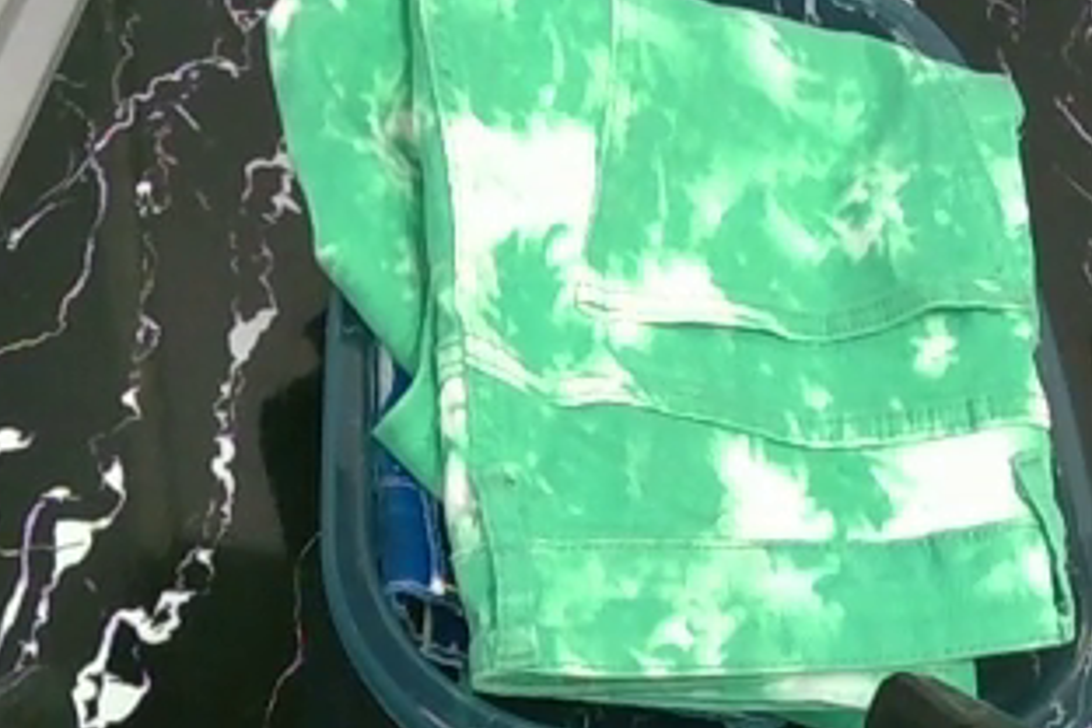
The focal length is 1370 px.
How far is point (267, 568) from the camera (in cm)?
48.3
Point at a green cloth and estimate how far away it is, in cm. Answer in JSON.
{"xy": [687, 257], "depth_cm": 45.2}
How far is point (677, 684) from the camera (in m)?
0.405
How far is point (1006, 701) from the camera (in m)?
0.420
